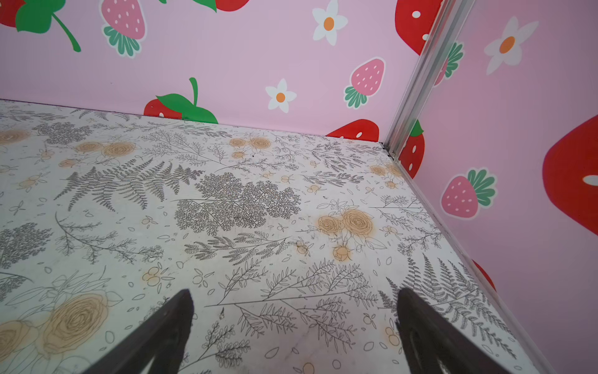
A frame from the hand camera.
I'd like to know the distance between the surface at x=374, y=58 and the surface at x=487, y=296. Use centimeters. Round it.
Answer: 39
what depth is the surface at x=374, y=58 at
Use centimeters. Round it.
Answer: 41
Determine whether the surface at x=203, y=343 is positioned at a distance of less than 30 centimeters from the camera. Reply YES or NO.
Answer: YES
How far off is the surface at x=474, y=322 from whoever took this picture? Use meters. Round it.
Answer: 0.20
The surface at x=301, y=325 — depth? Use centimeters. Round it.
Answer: 18
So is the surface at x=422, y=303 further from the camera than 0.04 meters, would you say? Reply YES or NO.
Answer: YES
